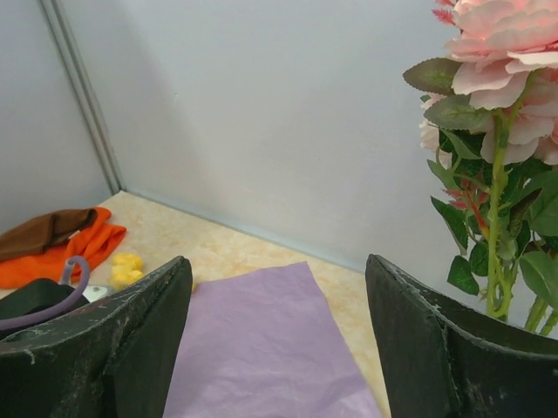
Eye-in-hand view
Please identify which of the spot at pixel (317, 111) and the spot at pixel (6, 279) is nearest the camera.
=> The spot at pixel (317, 111), I think.
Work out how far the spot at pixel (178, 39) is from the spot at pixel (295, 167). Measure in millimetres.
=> I get 291 millimeters.
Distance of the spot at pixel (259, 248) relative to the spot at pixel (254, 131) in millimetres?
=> I get 221 millimeters.
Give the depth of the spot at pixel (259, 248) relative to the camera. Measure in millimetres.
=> Approximately 720 millimeters.
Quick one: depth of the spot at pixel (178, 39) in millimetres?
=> The depth is 636 millimeters.
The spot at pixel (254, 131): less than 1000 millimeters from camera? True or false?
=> True.
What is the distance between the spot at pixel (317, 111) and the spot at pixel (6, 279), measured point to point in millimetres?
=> Approximately 602 millimeters.
